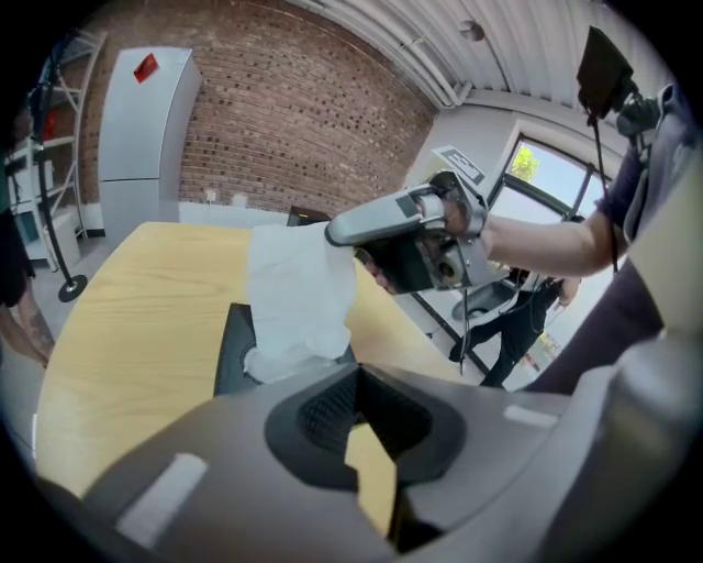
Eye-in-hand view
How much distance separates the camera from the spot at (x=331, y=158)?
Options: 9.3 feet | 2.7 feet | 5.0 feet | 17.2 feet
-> 5.0 feet
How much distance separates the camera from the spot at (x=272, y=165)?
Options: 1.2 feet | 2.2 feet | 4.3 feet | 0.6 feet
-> 4.3 feet
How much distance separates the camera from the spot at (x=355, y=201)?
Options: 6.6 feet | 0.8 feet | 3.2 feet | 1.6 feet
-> 6.6 feet
